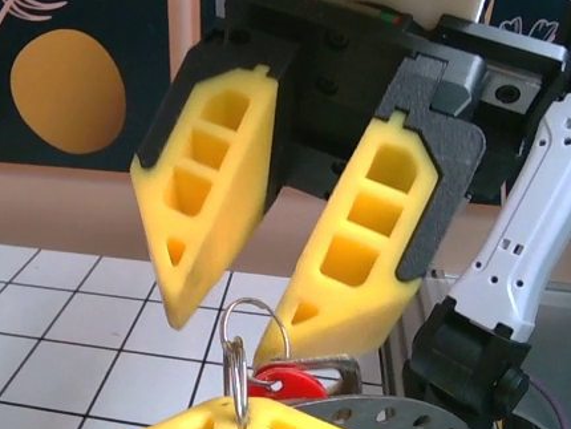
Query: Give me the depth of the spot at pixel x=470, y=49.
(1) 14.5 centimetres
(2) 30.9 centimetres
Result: 1
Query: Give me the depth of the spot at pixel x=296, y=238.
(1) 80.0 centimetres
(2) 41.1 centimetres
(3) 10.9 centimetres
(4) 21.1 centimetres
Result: 1
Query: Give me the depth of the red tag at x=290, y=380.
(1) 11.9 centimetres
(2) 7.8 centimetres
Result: 1
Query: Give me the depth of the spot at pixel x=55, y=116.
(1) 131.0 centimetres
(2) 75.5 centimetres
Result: 2
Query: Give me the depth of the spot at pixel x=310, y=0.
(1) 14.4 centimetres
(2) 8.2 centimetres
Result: 1
